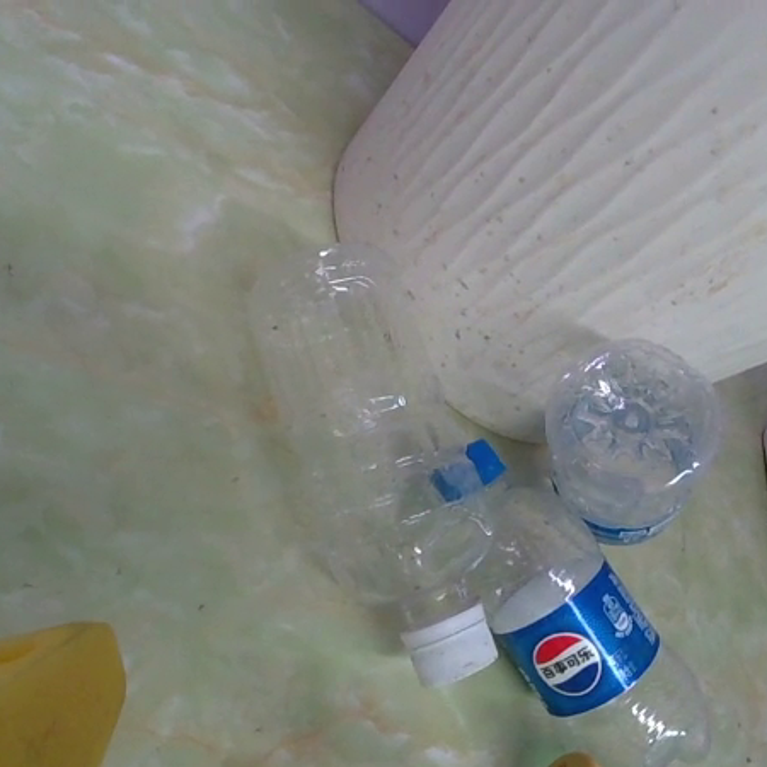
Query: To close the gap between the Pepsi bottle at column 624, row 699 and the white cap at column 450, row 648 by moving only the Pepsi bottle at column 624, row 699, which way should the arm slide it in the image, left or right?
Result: left
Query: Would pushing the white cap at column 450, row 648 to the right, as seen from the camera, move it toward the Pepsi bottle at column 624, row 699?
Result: yes
